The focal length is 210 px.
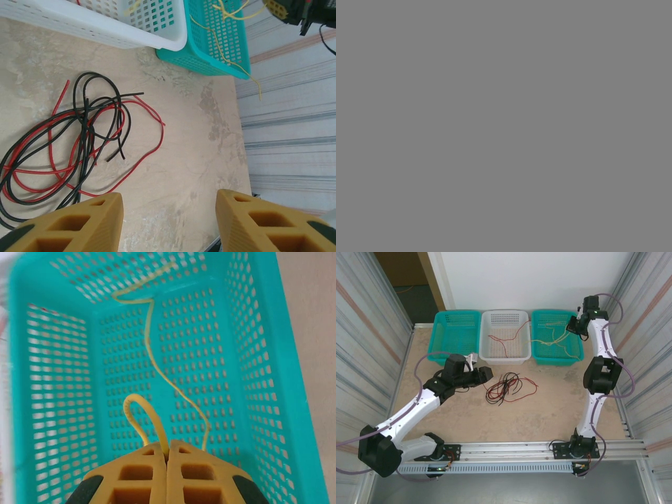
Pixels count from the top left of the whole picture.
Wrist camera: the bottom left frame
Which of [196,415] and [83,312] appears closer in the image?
[196,415]

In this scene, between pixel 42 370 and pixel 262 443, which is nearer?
pixel 262 443

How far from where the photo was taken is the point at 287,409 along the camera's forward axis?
0.14 meters

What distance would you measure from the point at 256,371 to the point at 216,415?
8.4cm

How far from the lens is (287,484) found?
152 millimetres

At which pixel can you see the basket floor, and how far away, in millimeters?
(124,375), 288 millimeters

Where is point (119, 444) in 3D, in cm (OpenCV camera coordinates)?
(-6.5, 9.4, 28.6)

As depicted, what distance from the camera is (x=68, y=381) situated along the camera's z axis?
0.861ft

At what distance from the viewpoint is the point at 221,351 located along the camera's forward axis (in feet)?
0.82

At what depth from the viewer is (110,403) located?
0.29m

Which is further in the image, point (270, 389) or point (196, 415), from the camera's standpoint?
point (196, 415)

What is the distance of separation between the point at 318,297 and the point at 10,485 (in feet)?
1.68

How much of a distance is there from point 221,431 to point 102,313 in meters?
0.23

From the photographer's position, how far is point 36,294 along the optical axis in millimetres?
239

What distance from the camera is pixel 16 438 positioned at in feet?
0.68

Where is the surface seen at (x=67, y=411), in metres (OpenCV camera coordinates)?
(-0.123, 0.044, 0.255)

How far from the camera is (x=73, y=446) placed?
0.25m

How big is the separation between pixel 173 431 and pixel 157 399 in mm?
45

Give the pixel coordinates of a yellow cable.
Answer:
[157, 421]
